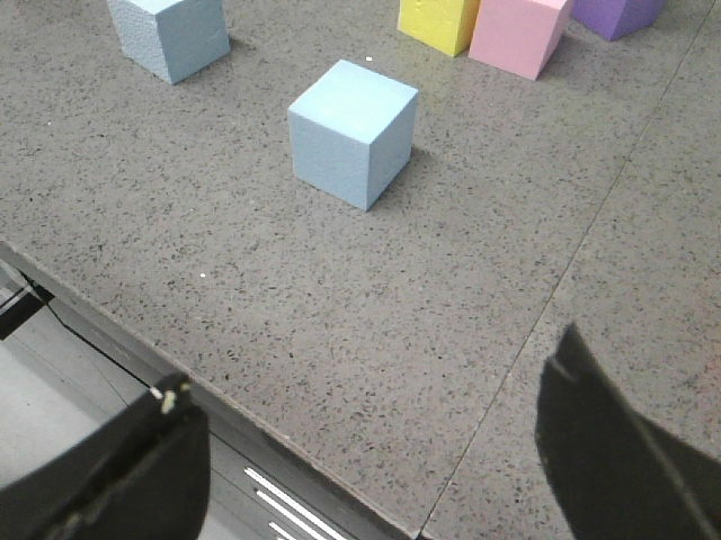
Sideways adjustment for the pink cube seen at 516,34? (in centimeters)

11.7 to the right

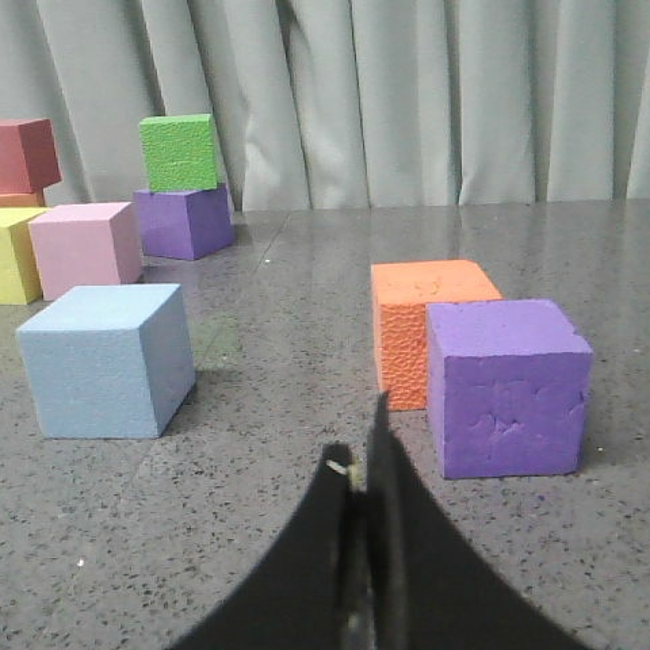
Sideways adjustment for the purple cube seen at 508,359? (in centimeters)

5.8 to the right

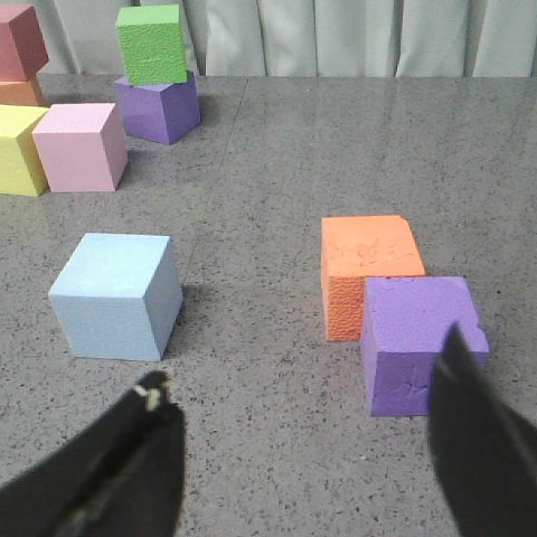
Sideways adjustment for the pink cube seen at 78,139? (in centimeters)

19.3 to the left

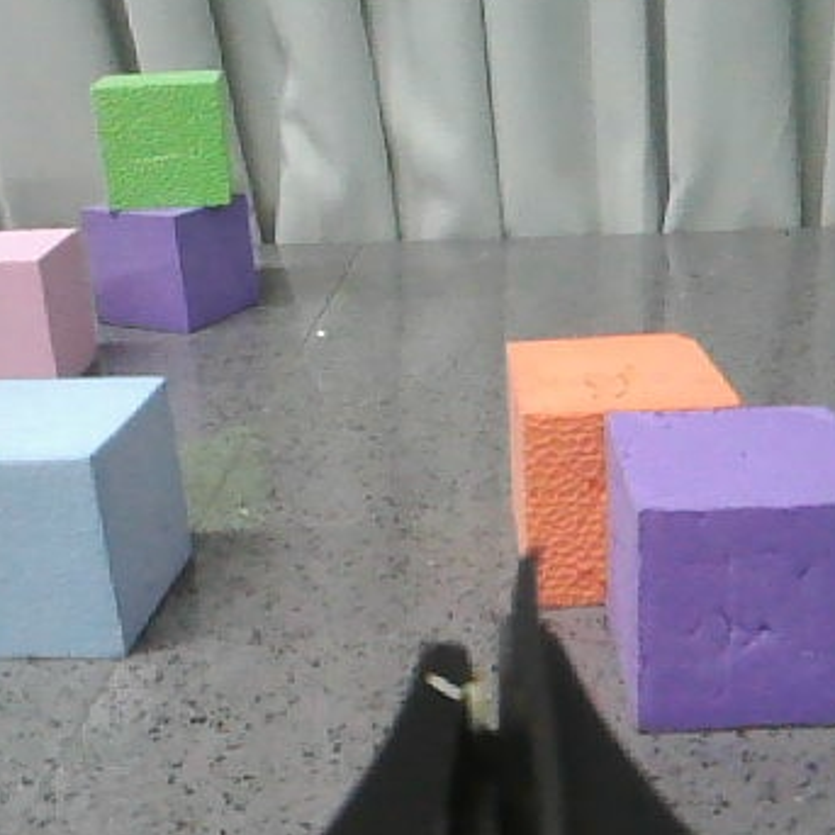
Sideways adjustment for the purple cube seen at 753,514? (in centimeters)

5.8 to the right

